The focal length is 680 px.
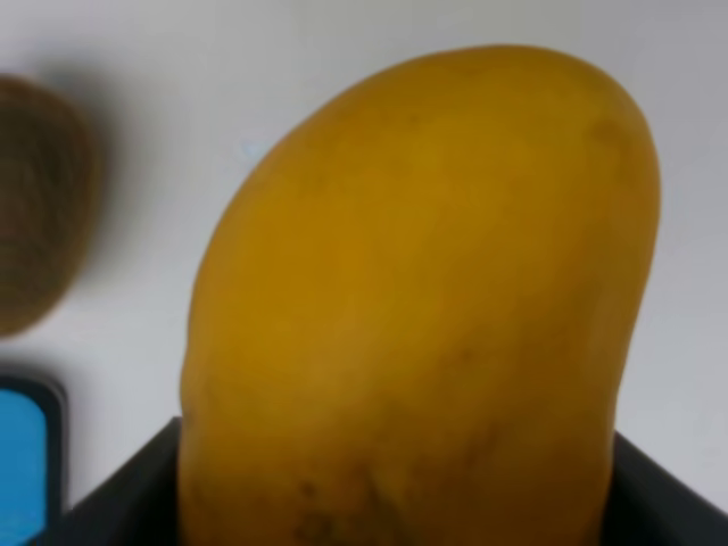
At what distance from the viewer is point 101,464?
0.098m

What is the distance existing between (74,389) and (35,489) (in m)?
0.037

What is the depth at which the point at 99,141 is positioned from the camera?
226mm

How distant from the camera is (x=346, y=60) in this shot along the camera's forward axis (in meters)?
0.215

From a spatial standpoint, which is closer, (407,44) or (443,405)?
(443,405)

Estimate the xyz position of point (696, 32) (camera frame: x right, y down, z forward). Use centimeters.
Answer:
(10.1, -7.4, 20.9)

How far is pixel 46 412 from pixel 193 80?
127 mm

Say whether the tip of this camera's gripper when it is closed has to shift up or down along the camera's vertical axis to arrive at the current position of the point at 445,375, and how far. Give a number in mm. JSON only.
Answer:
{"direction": "up", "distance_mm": 19}

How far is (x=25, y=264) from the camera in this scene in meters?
0.205

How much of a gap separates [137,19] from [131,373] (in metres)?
0.121

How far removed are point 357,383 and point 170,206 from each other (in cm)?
16.9

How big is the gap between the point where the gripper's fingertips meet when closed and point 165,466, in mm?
37

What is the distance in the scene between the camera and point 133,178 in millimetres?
229

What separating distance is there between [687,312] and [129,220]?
193 millimetres

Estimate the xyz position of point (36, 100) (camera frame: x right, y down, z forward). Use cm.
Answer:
(-9.2, -5.0, 19.6)

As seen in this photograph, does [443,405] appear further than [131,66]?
No

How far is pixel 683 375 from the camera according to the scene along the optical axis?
0.797 ft

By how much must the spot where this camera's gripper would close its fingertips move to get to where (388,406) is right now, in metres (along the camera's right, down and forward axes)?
(-0.002, -0.016, -0.040)

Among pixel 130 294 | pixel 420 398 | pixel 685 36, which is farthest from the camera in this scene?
pixel 130 294

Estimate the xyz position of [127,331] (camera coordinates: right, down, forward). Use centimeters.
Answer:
(-8.3, 1.9, 24.6)

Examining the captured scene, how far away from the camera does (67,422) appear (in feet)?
0.830

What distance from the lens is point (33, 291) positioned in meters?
0.210

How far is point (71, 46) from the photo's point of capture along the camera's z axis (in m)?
0.217

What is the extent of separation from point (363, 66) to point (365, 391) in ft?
0.518

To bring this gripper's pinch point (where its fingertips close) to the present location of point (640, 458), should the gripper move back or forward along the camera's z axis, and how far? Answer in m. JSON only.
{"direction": "back", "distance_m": 0.021}

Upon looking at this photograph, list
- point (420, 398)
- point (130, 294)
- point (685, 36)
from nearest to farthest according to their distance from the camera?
1. point (420, 398)
2. point (685, 36)
3. point (130, 294)
